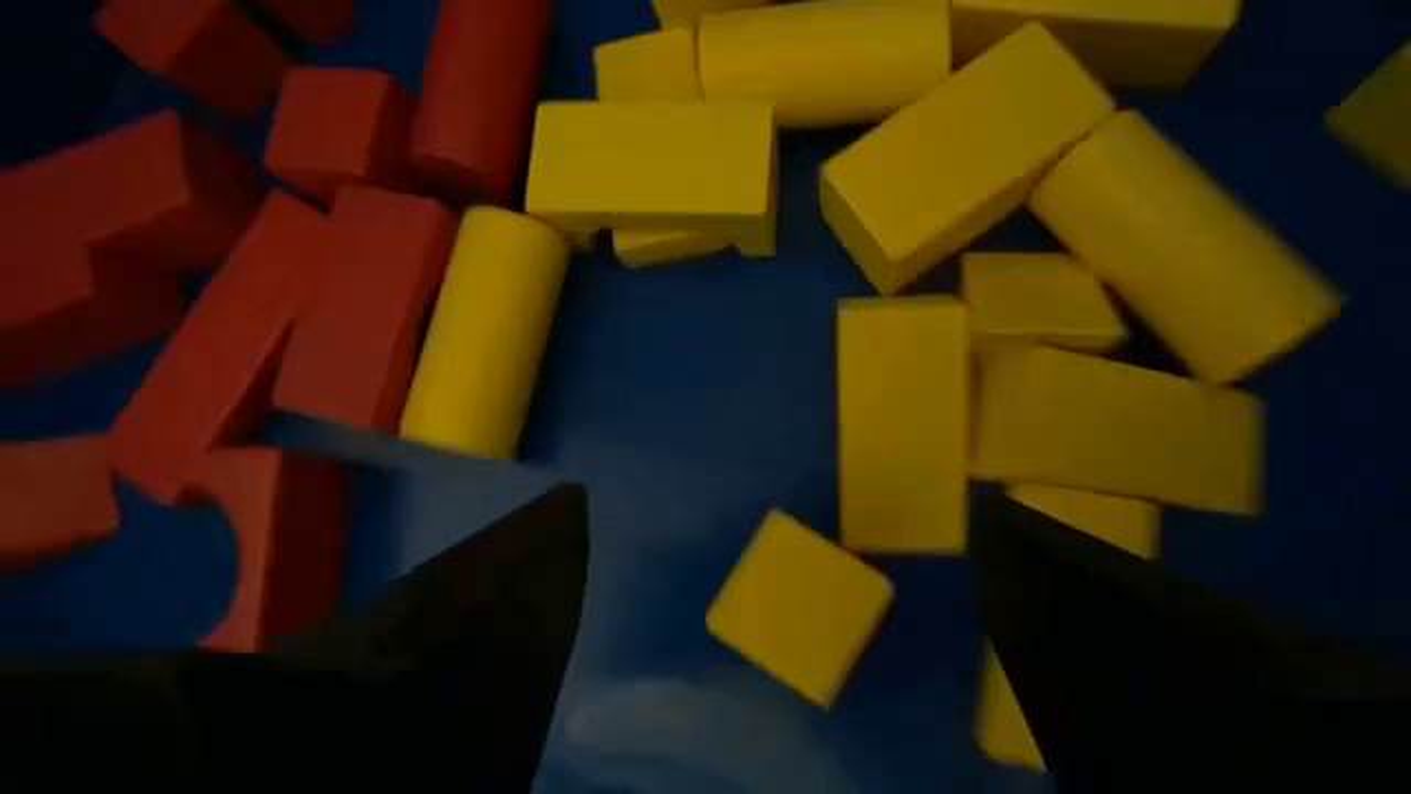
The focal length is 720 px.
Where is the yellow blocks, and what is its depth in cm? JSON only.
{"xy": [927, 263], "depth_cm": 17.5}
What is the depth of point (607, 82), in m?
0.191
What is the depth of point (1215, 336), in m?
0.154
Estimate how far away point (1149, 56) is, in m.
0.169
